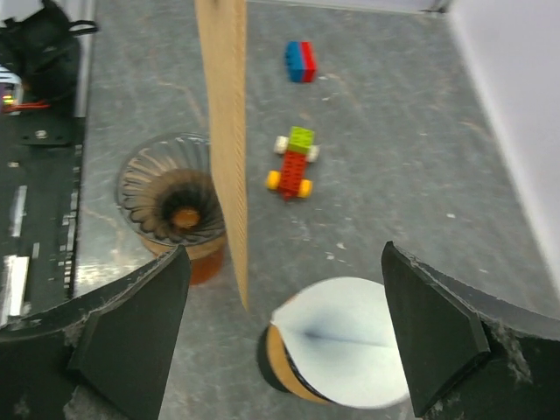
Work out how far the filter located at (166, 194) is from the camera's viewpoint. Answer: About 37.4 cm.
How far must the arm move sideways so the gripper is aligned with the filter located at (166, 194)? Answer: Left: 12.0 cm.
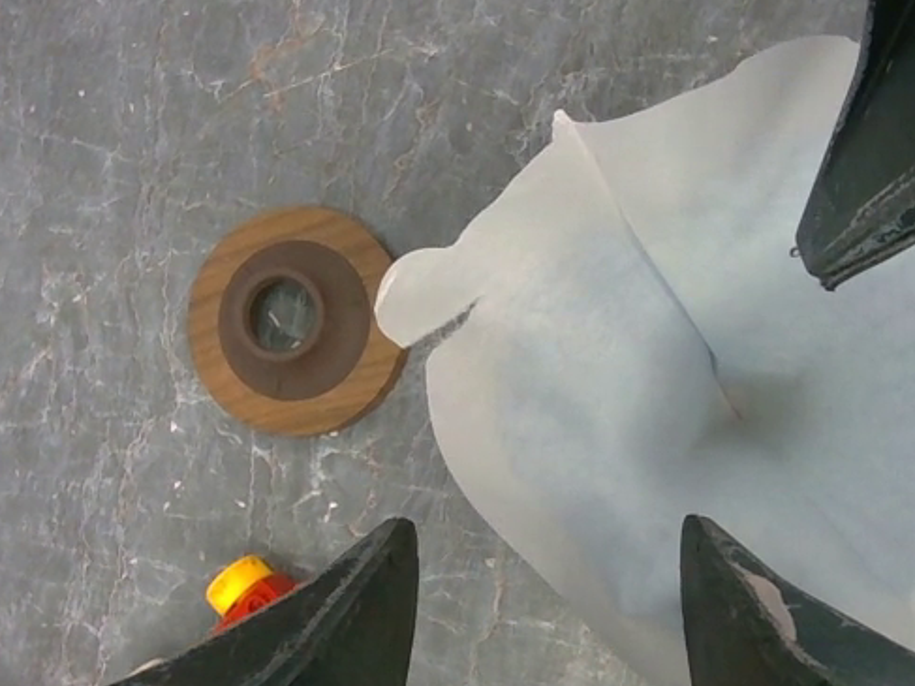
Work out how far the paper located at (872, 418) is from the camera's viewpoint. Answer: About 15.7 cm.
How far must the arm move sideways so the gripper is aligned with the paper? Answer: Right: 6.3 cm.
